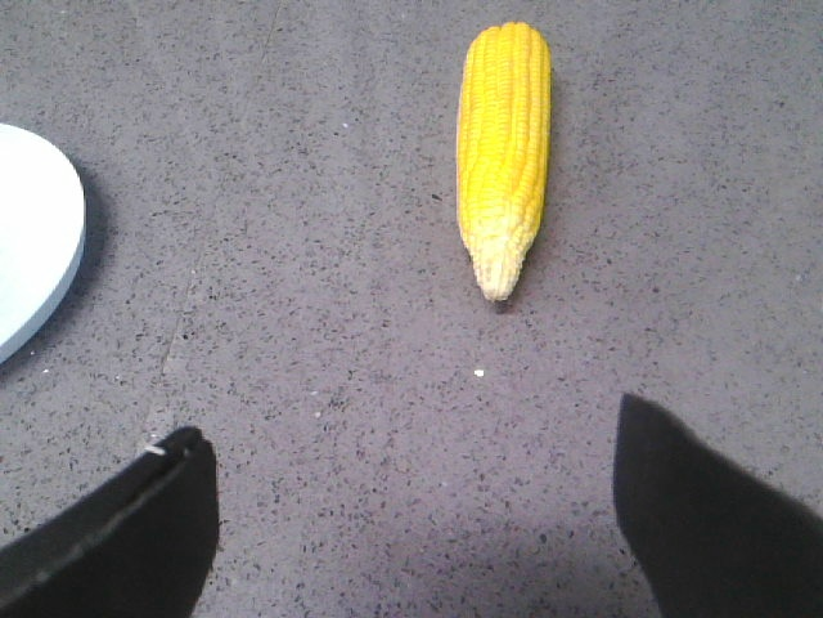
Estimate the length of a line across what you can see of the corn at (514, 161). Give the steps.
True span ~ 4.5 cm
Opposite edges: (457, 160), (547, 163)
Span in the image = sqrt((547 - 457)**2 + (163 - 160)**2) = 90 px
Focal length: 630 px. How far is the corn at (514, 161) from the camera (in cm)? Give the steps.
Depth = focal length * true span / span in the image = 630 * 4.5 / 90 = 31.5 cm
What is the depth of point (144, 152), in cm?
37.6
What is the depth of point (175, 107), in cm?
39.7
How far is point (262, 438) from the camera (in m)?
0.28
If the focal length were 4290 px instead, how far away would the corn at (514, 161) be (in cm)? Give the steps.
Depth = focal length * true span / span in the image = 4290 * 4.5 / 90 = 214.5 cm
